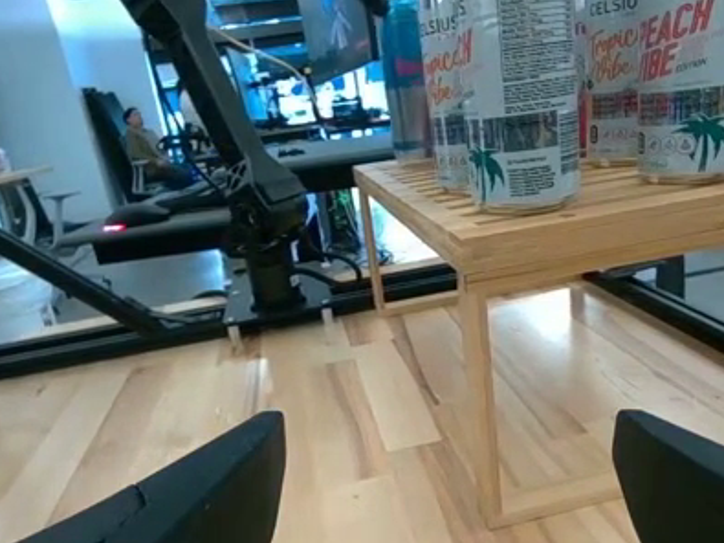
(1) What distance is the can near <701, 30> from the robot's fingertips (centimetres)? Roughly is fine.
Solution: 27 centimetres
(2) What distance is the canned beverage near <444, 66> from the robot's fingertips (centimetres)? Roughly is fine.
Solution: 29 centimetres
